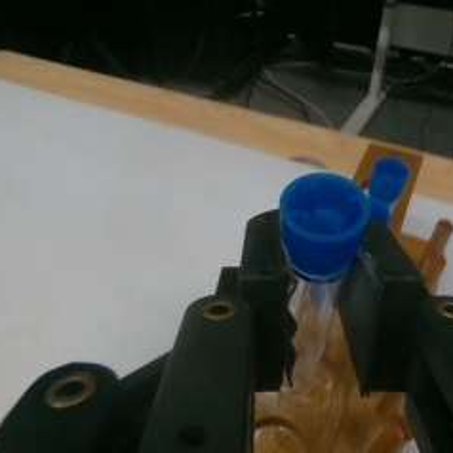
[request] Any idea how wide the blue cap near x=324, y=200 is?
[reply] About 1.6cm, judging by the image.
[request] The blue cap near x=324, y=200 is how far from the camera?
[reply] About 8.9cm.
